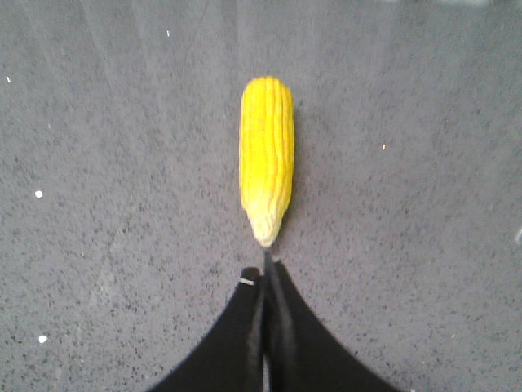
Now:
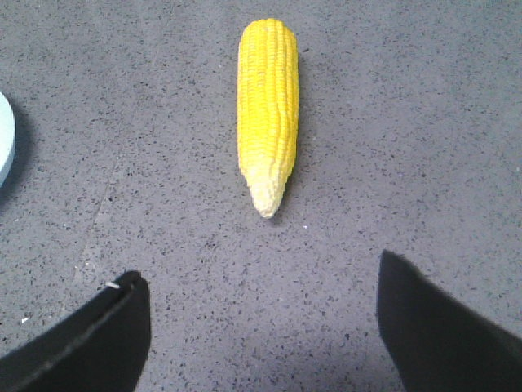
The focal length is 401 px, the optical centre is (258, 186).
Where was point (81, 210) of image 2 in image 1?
[96, 240]
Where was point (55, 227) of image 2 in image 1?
[73, 255]
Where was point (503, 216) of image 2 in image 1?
[478, 248]
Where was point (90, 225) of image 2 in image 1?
[104, 254]
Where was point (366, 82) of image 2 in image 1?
[354, 130]
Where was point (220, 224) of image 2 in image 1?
[223, 253]
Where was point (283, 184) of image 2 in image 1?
[280, 218]
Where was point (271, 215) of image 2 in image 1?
[269, 244]
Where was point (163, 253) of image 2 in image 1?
[171, 279]
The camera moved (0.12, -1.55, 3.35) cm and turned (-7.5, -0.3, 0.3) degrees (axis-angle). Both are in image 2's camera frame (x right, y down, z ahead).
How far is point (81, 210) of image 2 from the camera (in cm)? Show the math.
Match in image 1: (96, 240)
Lens distortion: small
Without the rotation = (96, 240) rotated by (7.5, 0.3, -0.3) degrees = (100, 188)
Parallax in y = 188 - 210 = -22 px
Pixels from centre = 188 - 186 = 2 px
Depth = (focal length * move down - pixels from centre * move ahead) / parallax = (401 * (-1.55) - 2 * 3.35) / (-22) = (-621.55 - 6.7) / (-22) = -628.25 / (-22) = 28.6 cm
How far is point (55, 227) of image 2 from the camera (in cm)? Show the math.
Match in image 1: (73, 255)
Lens distortion: small
Without the rotation = (73, 255) rotated by (7.5, 0.3, -0.3) degrees = (78, 203)
Parallax in y = 203 - 227 = -24 px
Pixels from centre = 203 - 186 = 17 px
Depth = (focal length * move down - pixels from centre * move ahead) / parallax = (401 * (-1.55) - 17 * 3.35) / (-24) = (-621.55 - 56.95) / (-24) = -678.5 / (-24) = 28.3 cm
